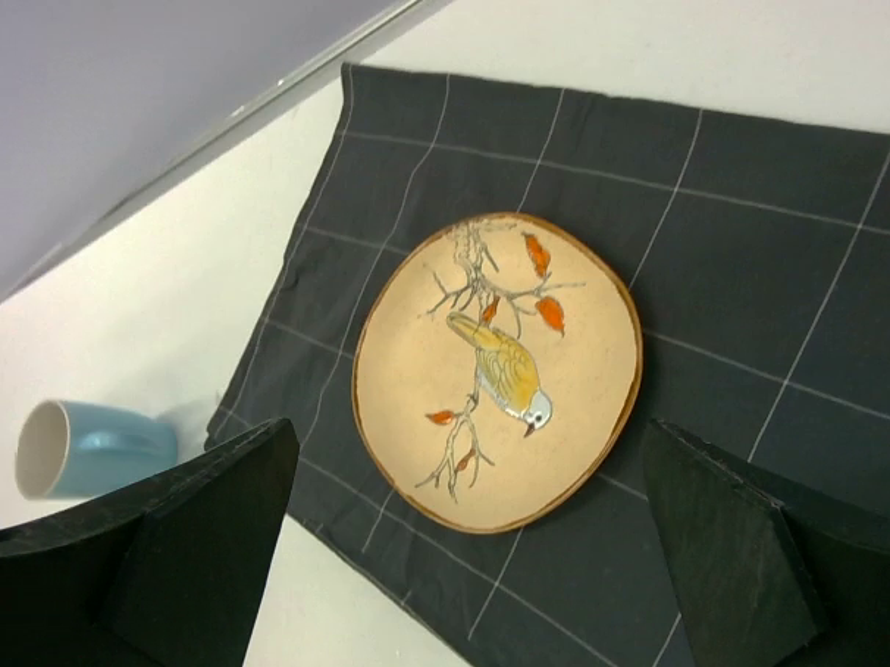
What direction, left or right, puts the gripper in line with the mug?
Pretty sure it's left.
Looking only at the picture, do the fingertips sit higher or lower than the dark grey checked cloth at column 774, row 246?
The fingertips are lower in the picture.
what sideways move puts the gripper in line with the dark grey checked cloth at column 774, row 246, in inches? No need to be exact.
Just about 7 inches to the right.
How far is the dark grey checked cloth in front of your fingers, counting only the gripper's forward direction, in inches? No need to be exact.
About 7 inches, forward only.
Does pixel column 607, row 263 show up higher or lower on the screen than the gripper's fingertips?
Pixel column 607, row 263 is higher in the picture.
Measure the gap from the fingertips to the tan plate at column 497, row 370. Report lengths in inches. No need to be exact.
I estimate 9 inches.
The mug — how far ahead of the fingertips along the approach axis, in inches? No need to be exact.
Roughly 6 inches.
